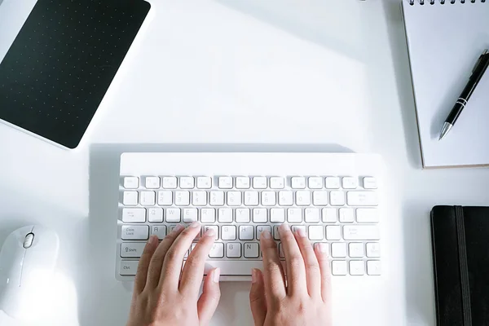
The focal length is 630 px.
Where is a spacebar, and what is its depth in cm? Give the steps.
Position in the image: (233, 266)
Edge pixels: (183, 265), (262, 266)
Span in the image = √((262 - 183)² + (266 - 265)²) = 79 px
Physical span ≈ 8.6 cm
Depth = focal length · physical span / span in the image = 630 · 8.6 / 79 = 68.6 cm
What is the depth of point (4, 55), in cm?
75.4
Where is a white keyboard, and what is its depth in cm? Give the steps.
Position in the image: (253, 204)
Edge pixels: (121, 200), (380, 209)
Span in the image = √((380 - 121)² + (209 - 200)²) = 259 px
Physical span ≈ 28.6 cm
Depth = focal length · physical span / span in the image = 630 · 28.6 / 259 = 69.6 cm
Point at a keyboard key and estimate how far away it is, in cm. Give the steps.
Position in the image: (361, 232)
Edge pixels: (343, 231), (379, 232)
Span in the image = √((379 - 343)² + (232 - 231)²) = 36 px
Physical span ≈ 3.9 cm
Depth = focal length · physical span / span in the image = 630 · 3.9 / 36 = 68.2 cm
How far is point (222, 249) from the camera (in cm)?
69.1
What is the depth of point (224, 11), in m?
0.777
